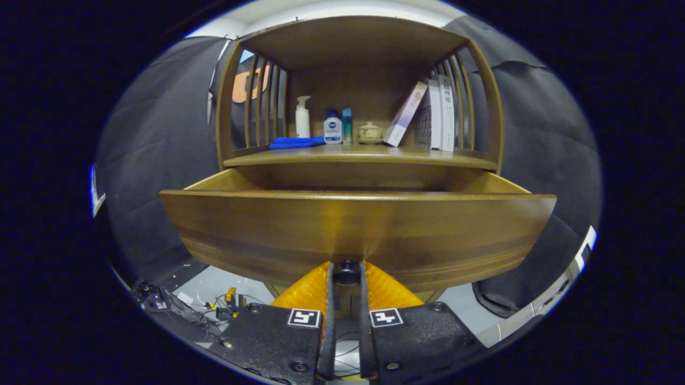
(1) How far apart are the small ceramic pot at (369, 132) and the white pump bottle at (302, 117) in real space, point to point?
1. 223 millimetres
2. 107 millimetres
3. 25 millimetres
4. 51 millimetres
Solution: 1
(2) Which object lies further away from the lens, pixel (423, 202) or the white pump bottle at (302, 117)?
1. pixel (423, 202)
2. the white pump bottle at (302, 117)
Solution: 2
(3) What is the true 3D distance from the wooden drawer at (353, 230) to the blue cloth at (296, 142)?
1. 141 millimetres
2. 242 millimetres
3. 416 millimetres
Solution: 3
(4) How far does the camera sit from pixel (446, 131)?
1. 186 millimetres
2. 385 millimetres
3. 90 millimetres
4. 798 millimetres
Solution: 2
